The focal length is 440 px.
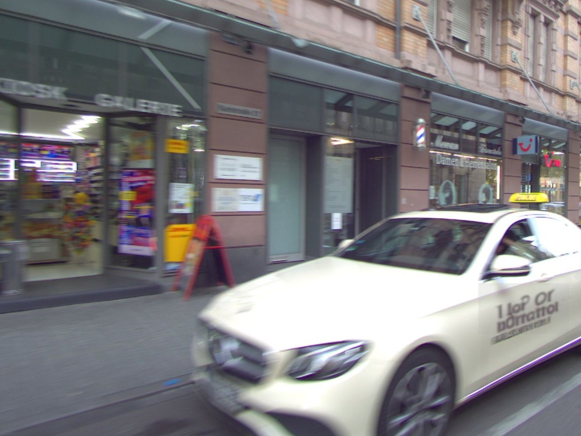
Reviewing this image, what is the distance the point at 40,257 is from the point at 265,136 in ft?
14.4

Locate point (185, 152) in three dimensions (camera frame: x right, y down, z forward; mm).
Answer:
(-1605, -986, 7048)

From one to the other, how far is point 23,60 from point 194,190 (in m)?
2.65

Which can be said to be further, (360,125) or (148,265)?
(360,125)

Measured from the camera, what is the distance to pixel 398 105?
9.21 meters

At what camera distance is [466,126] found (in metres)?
12.9

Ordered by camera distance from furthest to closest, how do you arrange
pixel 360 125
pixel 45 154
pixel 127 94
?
pixel 45 154 > pixel 360 125 > pixel 127 94

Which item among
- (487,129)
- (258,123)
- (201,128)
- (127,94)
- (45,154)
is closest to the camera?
(127,94)

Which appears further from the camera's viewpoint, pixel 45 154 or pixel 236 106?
pixel 45 154

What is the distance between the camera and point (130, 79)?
6.21m

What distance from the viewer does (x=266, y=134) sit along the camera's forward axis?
315 inches

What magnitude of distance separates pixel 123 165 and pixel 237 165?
5.48 ft

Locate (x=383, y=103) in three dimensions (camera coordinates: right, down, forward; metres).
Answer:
(1.95, -2.28, 9.00)

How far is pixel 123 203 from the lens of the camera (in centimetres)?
703

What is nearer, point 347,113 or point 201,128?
point 201,128

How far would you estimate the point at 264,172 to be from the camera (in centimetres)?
741

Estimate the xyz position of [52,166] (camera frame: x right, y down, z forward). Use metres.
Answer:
(-6.80, -1.44, 13.60)

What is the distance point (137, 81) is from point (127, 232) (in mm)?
2155

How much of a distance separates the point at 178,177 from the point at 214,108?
4.80 feet

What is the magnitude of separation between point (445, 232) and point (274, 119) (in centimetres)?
395

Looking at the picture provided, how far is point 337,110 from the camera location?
28.6 feet

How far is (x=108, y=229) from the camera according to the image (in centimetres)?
709

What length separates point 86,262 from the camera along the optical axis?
333 inches
